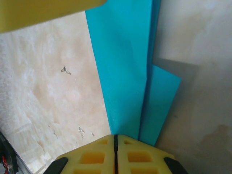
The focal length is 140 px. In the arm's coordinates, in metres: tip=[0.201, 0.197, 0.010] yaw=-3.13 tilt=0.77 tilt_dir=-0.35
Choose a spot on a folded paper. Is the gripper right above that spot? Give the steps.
Folded paper: pixel (123, 72)
Going straight down, the gripper lands at: (120, 140)
Offset right in the picture: about 0.008 m
Offset up in the picture: about 0.046 m
Picture right, in the arm's axes = (cos(yaw), sin(yaw)) = (cos(-3.13), sin(-3.13)) = (-1.000, -0.012)
Picture up, in the arm's axes = (-sin(yaw), cos(yaw)) = (0.012, -1.000)
Move = offset right * picture right + offset up * picture up = 0.008 * (-1.000, -0.012) + 0.046 * (0.012, -1.000) = (-0.007, -0.046) m
New position = tip + move = (0.201, 0.197) + (-0.007, -0.046) = (0.194, 0.151) m
Length of the move = sqrt((-0.007)^2 + (-0.046)^2) = 0.047 m
Lined up (within 0.02 m)? 0.047 >= 0.02, so no
